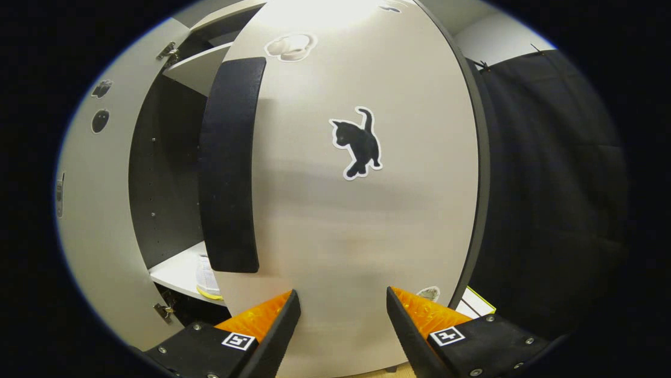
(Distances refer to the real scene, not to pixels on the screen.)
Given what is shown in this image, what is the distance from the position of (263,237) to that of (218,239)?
0.03 m

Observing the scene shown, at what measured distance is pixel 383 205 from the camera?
13.6 centimetres

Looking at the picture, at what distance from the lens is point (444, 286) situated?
153mm

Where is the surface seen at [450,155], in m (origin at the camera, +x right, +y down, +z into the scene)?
(0.099, -0.034, 0.142)

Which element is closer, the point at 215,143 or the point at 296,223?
the point at 215,143

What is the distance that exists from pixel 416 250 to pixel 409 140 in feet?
0.33

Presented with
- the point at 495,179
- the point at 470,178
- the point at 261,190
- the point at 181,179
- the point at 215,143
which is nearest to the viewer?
the point at 215,143

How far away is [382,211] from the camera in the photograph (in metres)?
0.14

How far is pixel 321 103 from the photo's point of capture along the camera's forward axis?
0.12 m

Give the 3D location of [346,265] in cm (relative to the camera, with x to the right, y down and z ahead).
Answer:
(0.8, 6.6, 13.5)

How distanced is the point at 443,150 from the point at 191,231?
0.55m

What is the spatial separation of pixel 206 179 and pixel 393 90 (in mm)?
153

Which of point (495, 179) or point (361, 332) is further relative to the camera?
point (495, 179)

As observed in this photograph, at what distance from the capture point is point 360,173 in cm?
13.2

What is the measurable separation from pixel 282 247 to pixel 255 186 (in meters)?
0.05

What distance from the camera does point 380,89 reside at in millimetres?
130

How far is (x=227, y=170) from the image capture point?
0.323 ft

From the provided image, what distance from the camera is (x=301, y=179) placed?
0.416 ft

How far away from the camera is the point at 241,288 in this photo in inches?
4.87

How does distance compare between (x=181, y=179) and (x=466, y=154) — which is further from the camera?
(x=181, y=179)

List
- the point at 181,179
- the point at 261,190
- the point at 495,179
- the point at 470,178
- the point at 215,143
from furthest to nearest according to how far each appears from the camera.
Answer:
the point at 495,179
the point at 181,179
the point at 470,178
the point at 261,190
the point at 215,143

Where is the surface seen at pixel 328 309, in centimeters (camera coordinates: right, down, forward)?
(-0.6, 11.8, 13.6)
